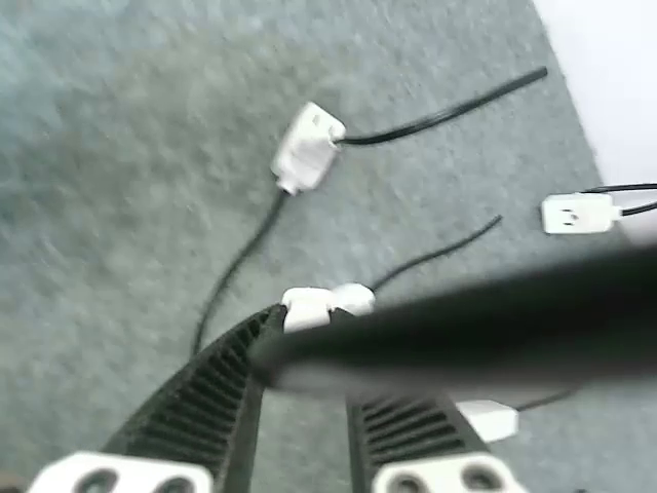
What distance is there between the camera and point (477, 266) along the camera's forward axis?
14.64 inches

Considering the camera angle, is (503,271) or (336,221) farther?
(503,271)

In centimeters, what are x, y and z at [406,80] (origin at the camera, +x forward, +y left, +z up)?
(35.9, -5.2, 12.9)

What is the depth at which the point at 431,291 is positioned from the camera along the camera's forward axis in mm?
348

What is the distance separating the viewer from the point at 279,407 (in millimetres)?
284

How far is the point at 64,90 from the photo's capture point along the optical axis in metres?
0.249

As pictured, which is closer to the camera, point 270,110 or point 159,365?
point 159,365

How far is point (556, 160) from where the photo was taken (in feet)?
1.415

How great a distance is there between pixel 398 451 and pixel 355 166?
0.861 feet

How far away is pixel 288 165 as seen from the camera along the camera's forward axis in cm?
28.6

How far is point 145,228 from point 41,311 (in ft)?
0.213

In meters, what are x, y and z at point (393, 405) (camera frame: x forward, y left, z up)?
(0.095, -0.011, -0.032)

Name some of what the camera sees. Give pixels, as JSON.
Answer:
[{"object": "white plug", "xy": [318, 301]}]

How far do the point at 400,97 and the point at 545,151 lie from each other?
0.529 feet

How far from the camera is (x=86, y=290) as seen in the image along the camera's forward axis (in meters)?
0.244

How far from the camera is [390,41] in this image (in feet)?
1.170

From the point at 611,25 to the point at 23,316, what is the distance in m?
0.481

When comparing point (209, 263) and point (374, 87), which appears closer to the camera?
point (209, 263)
